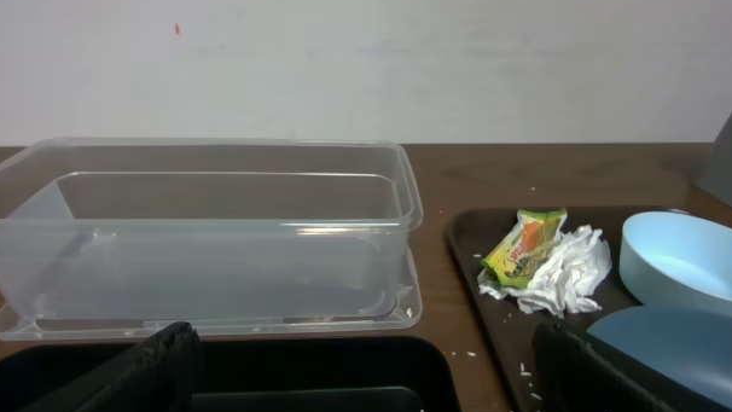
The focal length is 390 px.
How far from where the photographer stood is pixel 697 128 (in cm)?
64.6

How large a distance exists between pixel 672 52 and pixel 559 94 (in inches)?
6.75

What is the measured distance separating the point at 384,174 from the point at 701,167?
52.2 cm

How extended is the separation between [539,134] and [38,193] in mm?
639

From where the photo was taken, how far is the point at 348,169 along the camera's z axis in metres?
0.370

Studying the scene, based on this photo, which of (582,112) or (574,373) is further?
(582,112)

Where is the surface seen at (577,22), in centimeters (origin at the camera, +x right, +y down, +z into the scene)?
(29.8, -25.8, 54.5)

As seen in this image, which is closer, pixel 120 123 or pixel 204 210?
pixel 204 210

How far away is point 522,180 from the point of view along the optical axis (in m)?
0.521

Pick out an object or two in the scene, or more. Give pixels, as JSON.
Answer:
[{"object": "clear tub", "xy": [205, 231]}]

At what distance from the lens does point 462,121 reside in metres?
0.606

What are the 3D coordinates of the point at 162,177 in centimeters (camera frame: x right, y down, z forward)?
(-19.4, -2.8, 37.1)

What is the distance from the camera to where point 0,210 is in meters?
0.286

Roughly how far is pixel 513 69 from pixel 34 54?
25.96 inches

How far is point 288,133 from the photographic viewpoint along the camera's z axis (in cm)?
59.1

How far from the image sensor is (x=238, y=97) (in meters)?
0.557

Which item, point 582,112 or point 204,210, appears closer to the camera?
point 204,210

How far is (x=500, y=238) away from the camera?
404 mm
